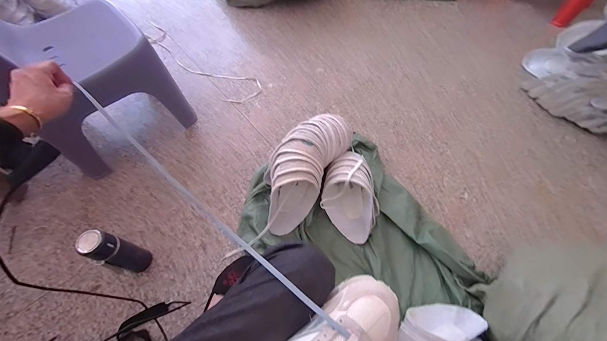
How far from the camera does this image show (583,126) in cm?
106.5

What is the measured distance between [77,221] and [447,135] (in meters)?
1.305

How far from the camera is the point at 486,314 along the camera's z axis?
0.721m

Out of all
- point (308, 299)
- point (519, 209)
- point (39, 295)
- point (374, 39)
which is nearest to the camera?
point (308, 299)

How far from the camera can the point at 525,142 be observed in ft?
3.483

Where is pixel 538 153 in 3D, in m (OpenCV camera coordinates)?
(0.891, -0.063, 1.038)

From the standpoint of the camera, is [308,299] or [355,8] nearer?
[308,299]

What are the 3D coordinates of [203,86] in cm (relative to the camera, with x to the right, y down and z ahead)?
(-41.3, -34.7, 112.6)

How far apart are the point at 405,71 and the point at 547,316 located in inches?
39.48

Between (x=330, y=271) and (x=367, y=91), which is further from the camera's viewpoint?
(x=367, y=91)

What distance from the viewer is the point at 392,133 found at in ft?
3.495

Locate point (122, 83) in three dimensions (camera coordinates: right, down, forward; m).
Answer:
(-0.518, -0.249, 0.783)

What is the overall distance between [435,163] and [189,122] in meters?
0.928

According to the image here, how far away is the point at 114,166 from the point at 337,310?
36.65 inches

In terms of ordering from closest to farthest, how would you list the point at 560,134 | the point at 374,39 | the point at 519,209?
the point at 519,209 < the point at 560,134 < the point at 374,39

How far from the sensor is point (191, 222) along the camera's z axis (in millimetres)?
867

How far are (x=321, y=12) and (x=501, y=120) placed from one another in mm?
968

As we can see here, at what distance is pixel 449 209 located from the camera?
92.7 cm

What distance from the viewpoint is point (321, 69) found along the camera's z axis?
1.206 metres

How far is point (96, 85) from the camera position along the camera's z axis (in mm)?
739

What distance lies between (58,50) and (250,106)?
57.9cm

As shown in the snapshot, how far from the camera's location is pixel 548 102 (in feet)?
3.674

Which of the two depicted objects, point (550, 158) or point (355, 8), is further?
point (355, 8)
